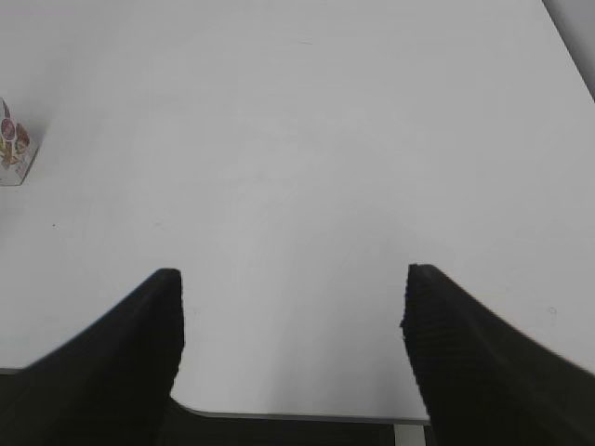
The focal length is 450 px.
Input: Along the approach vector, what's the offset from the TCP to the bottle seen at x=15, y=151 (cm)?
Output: 29.5
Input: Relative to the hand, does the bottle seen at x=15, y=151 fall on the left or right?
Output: left
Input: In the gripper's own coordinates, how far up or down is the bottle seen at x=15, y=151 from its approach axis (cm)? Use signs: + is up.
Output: -5.1
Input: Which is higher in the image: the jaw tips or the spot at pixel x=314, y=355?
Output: the jaw tips
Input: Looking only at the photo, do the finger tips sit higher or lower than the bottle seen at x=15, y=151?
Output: lower
